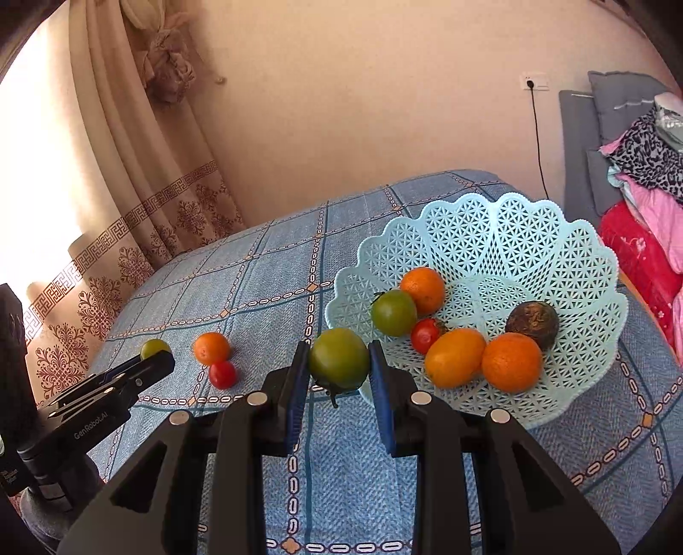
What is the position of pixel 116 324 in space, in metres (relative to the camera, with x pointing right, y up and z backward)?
(-0.482, -0.092, -0.413)

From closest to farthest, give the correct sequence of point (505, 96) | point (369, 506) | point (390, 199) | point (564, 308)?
point (369, 506)
point (564, 308)
point (390, 199)
point (505, 96)

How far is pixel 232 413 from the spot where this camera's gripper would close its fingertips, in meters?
0.07

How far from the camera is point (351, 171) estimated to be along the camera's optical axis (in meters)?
1.08

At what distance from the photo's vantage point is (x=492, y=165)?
1004 mm

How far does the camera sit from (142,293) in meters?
0.49

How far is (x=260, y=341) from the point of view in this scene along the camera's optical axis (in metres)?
0.27

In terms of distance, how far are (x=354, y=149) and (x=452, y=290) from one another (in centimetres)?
98.5

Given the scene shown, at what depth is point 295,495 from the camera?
13.4 cm

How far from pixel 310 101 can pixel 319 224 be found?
791 mm

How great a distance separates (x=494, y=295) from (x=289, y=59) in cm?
114.2

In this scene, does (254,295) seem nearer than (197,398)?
No

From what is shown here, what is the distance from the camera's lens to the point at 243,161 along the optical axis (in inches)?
41.58

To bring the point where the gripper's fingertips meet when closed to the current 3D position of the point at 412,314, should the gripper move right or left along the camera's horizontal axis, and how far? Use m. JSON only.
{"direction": "right", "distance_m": 0.052}

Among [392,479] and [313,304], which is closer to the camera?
[392,479]

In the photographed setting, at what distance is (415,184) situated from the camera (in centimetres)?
44.8

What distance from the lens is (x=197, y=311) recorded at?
35.3 cm

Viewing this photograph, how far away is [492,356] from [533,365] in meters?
0.03

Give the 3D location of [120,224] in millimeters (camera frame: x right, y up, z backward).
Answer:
(-593, 156, -516)

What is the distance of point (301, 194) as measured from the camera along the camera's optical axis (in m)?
1.16

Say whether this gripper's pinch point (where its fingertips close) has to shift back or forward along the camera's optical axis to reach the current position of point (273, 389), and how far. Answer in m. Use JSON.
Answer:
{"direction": "back", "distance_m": 0.042}

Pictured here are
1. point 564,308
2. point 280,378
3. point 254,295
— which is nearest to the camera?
point 280,378

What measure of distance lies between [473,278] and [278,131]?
1.06 metres

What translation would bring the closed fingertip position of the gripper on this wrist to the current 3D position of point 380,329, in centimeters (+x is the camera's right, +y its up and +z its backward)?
(3.0, 0.0, -6.8)

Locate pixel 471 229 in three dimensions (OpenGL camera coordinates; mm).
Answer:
(132, 53, -235)

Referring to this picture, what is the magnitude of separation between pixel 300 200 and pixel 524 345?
46.06 inches

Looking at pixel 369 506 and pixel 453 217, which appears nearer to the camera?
pixel 369 506
